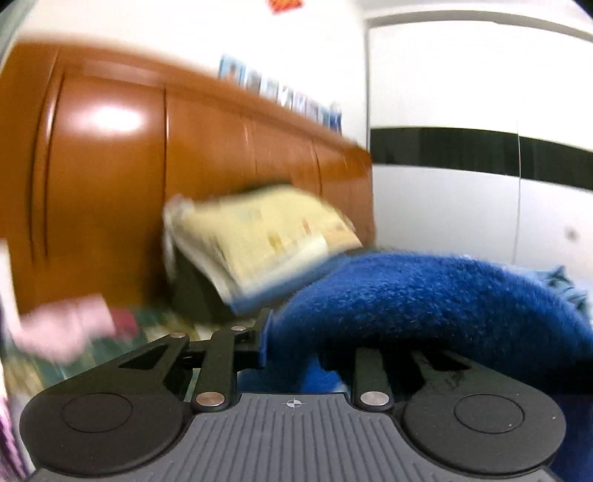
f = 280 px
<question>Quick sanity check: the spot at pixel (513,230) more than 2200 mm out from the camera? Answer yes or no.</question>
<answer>no</answer>
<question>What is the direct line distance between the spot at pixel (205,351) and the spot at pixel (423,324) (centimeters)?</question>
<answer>approx. 7.0 cm</answer>
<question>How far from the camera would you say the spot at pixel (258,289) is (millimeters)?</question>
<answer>approx. 483 mm</answer>
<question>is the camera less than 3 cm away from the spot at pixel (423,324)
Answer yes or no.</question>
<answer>no</answer>
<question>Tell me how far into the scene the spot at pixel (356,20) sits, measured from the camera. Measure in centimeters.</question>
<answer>approx. 158.3 cm</answer>
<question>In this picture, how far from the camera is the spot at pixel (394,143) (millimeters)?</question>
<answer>approx. 1716 mm</answer>
